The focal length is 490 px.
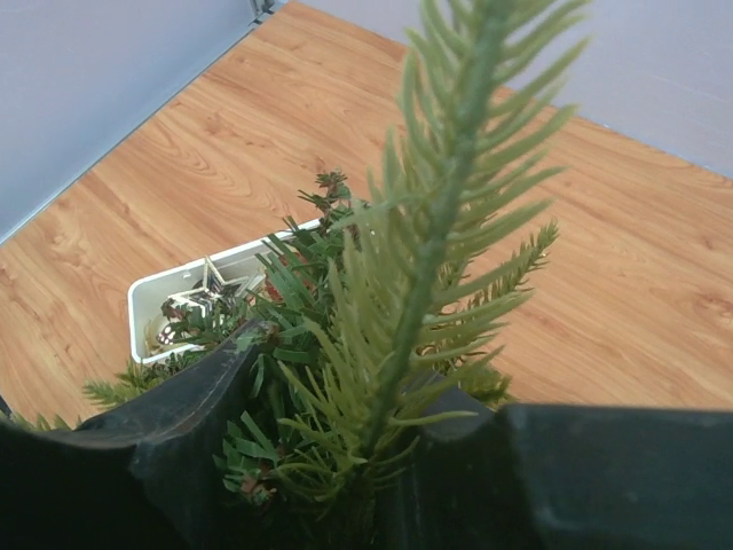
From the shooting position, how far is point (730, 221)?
1.754ft

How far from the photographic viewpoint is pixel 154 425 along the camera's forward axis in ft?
0.230

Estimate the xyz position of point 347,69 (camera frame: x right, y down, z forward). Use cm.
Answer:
(-2.9, -30.3, 72.0)

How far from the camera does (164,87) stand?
0.790 m

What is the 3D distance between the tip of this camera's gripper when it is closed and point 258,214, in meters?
0.492

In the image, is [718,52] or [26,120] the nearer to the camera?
[718,52]

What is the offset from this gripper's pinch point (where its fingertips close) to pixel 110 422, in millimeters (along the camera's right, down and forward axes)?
(-22, 5, -78)

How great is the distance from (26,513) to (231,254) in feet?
1.634

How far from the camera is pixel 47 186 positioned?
28.78 inches

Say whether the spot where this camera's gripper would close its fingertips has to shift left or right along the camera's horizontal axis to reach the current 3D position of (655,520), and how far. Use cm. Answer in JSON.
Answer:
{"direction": "right", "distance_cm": 3.4}

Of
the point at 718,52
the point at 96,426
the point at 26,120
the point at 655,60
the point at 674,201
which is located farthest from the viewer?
the point at 26,120

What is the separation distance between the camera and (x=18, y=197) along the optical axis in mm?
705

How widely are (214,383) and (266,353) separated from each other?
2.7 cm

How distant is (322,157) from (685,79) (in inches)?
15.89

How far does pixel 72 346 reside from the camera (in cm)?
55.8

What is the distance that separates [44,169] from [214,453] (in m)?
0.814

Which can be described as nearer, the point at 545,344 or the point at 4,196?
the point at 545,344

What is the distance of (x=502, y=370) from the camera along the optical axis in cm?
49.0

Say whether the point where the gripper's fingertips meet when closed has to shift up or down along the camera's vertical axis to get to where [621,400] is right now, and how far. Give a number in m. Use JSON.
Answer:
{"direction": "down", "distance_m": 0.098}

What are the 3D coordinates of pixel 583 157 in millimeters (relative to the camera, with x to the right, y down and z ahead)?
(255, -139, 596)

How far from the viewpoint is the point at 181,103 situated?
73.3 centimetres

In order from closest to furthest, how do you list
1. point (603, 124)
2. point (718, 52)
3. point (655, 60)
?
point (718, 52) < point (655, 60) < point (603, 124)

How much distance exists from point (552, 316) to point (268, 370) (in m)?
0.447

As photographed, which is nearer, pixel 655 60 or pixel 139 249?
pixel 655 60

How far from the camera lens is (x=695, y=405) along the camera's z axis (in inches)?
17.98

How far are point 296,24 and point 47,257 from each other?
518 mm

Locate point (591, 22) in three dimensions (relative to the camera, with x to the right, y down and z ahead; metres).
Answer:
(0.235, -0.265, 0.526)
